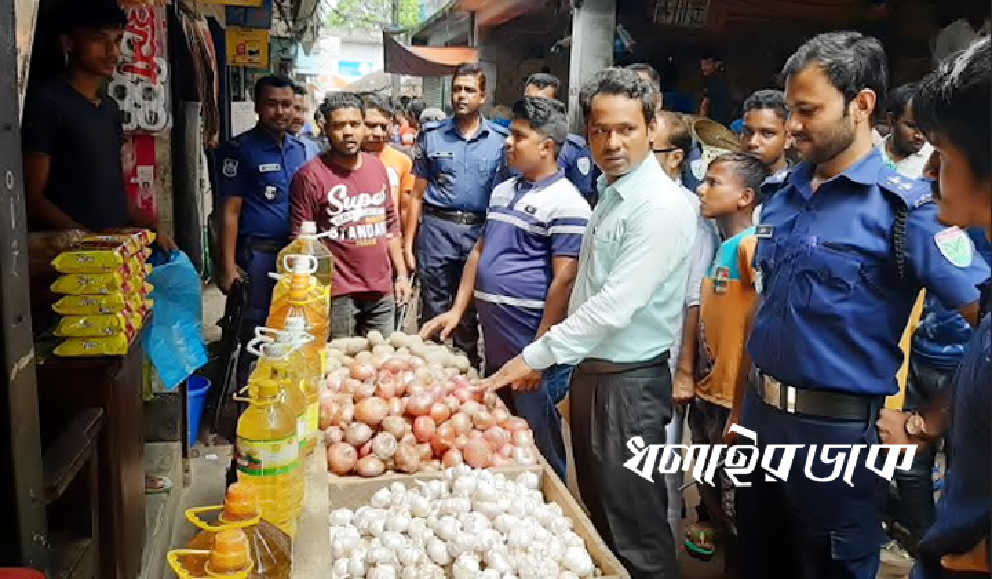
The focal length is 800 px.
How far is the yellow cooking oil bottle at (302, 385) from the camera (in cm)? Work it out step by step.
Endpoints: (301, 317), (304, 452)
Actual size ~ 38.7 cm
Size in pixels = sqrt((304 - 301)**2 + (452 - 317)**2) = 135 px
Depth = focal length * actual size / size in pixels = 800 * 38.7 / 135 = 229.3 cm
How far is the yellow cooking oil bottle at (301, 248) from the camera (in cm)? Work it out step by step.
Endpoints: (303, 222), (330, 285)
Actual size ~ 27.8 cm
Size in pixels = sqrt((330 - 303)**2 + (285 - 222)**2) = 69 px
Depth = focal length * actual size / size in pixels = 800 * 27.8 / 69 = 322.3 cm
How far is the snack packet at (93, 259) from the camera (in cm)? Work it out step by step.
Endpoints: (51, 261), (125, 259)
Actual size ~ 19.2 cm
Size in pixels = sqrt((125 - 51)**2 + (261 - 259)**2) = 74 px
Depth = focal length * actual size / size in pixels = 800 * 19.2 / 74 = 207.6 cm
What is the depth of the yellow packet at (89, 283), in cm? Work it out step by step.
Endpoints: (50, 285), (126, 281)
Actual size ~ 19.9 cm
Size in pixels = sqrt((126 - 50)**2 + (285 - 281)**2) = 76 px
Depth = focal length * actual size / size in pixels = 800 * 19.9 / 76 = 209.5 cm
